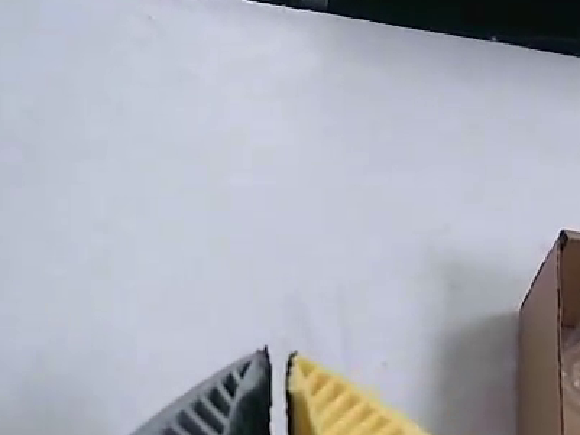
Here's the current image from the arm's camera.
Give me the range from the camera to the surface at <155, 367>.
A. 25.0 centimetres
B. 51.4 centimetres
A
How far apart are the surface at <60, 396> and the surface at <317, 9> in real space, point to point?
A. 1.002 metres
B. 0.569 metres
B
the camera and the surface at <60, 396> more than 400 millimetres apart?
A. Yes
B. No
B
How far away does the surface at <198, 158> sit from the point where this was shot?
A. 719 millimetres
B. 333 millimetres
B
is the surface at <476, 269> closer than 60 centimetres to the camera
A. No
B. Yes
B
